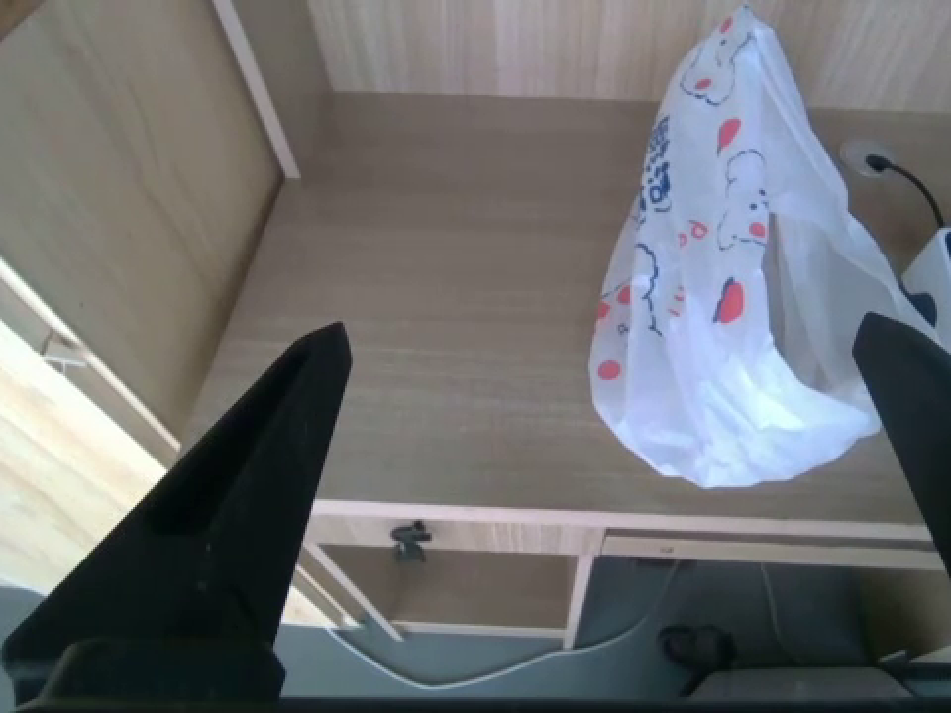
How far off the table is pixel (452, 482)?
Its height is 0.0 inches.
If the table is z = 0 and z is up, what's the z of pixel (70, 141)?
Its height is 7.1 inches.
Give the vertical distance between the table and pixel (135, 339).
Its height is 2.2 inches.
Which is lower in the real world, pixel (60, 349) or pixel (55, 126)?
It's pixel (60, 349).
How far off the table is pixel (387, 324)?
Its height is 0.0 inches.
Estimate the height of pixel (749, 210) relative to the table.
It's 5.8 inches up.
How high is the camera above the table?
The camera is at 17.2 inches.
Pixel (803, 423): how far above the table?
Its height is 3.3 inches.
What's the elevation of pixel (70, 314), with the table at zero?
Its height is 4.4 inches.
